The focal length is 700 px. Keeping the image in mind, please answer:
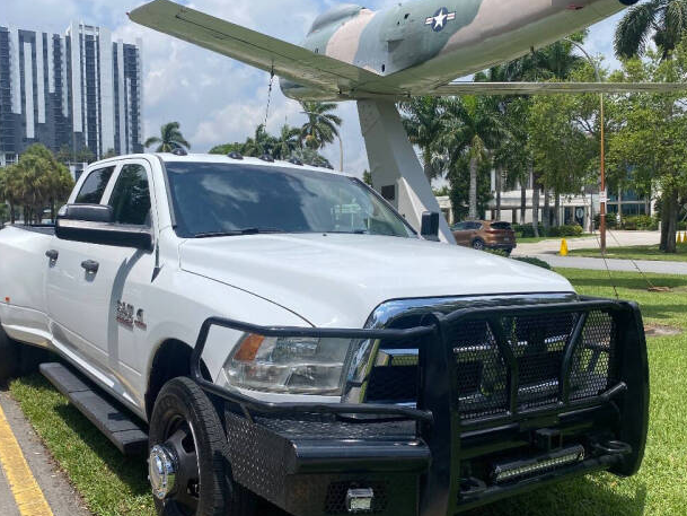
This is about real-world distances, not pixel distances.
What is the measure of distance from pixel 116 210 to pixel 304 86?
33.1ft

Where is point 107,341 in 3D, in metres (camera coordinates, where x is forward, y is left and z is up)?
(4.20, 1.41, -0.50)

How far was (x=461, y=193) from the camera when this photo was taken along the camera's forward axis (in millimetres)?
59490

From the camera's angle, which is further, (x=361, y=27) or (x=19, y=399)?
(x=361, y=27)

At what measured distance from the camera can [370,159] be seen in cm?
1336

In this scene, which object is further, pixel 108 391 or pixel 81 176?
pixel 81 176

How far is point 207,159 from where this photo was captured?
4524 mm

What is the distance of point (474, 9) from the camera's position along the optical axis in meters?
10.7

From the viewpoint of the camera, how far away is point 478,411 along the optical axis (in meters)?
2.83

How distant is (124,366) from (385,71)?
939 centimetres

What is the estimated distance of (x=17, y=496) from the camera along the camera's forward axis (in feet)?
13.7

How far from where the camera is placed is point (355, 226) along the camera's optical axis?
4.60 metres

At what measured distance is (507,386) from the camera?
2890 mm

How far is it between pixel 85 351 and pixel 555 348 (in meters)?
3.13

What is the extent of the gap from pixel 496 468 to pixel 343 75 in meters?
10.4

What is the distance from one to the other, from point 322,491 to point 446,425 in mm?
518

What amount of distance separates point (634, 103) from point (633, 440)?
106 ft

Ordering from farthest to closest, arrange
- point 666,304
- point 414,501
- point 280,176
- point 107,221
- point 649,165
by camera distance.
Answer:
point 649,165 → point 666,304 → point 280,176 → point 107,221 → point 414,501

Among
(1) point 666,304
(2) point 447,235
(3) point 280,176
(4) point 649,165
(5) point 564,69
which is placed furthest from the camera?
(5) point 564,69

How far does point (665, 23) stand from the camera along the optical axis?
3956 cm

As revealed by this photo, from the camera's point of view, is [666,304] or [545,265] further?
[666,304]

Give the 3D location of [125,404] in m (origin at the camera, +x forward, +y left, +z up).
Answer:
(4.14, 1.29, -0.87)

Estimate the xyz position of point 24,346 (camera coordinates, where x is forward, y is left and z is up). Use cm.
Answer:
(663, 302, -83)
